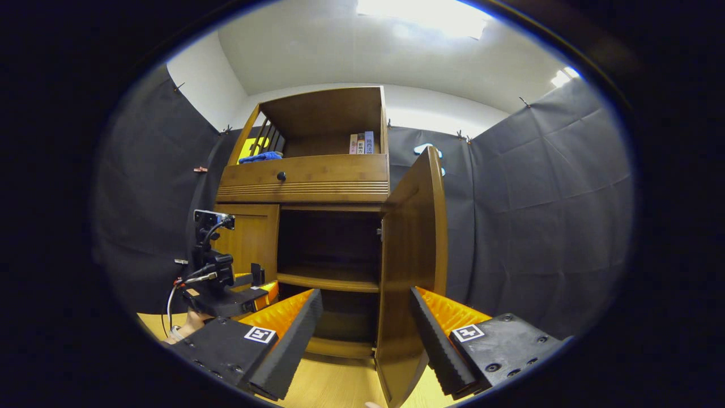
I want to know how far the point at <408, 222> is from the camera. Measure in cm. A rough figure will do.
22 centimetres
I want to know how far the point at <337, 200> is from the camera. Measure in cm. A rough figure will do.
45 centimetres
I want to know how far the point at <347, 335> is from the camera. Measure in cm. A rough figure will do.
57 centimetres
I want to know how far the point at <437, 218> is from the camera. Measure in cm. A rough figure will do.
14 centimetres
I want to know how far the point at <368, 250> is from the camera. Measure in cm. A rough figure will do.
77 centimetres
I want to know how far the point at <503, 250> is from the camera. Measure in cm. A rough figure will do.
75 centimetres
